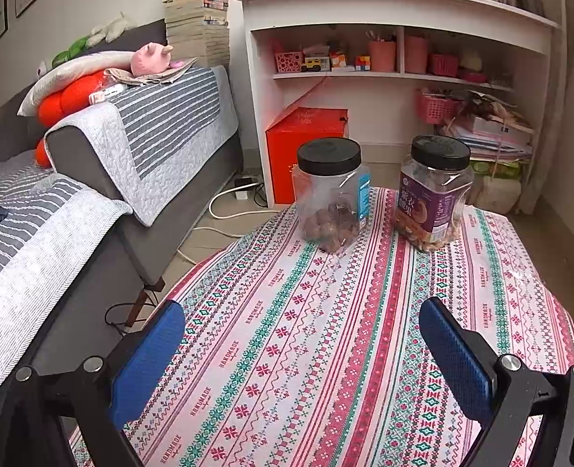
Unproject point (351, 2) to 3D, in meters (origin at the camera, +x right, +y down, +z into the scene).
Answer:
(0.165, -0.622, 0.584)

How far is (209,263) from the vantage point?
1.587 feet

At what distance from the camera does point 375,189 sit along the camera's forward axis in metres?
0.569

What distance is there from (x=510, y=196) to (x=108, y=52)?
1.474 m

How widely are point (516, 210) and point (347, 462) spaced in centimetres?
105.5

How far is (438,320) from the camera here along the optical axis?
9.2 centimetres

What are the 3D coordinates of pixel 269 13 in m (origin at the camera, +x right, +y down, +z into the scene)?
(-0.060, -0.617, 0.647)

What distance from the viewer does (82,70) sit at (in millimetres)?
605

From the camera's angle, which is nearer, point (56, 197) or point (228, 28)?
point (56, 197)

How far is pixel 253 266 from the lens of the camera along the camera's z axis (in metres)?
0.466

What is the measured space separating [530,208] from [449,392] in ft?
3.085

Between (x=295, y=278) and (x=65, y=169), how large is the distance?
57.6 cm

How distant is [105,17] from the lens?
2.941 feet

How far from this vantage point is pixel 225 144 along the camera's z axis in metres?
1.116

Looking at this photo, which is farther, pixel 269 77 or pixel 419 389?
pixel 269 77

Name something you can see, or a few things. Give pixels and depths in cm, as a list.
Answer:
- grey sofa (71,192): 48.2 cm
- nut jar (330,196): 40.3 cm
- red box (282,157): 97.0 cm

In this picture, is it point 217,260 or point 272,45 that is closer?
point 217,260

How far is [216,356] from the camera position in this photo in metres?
0.332
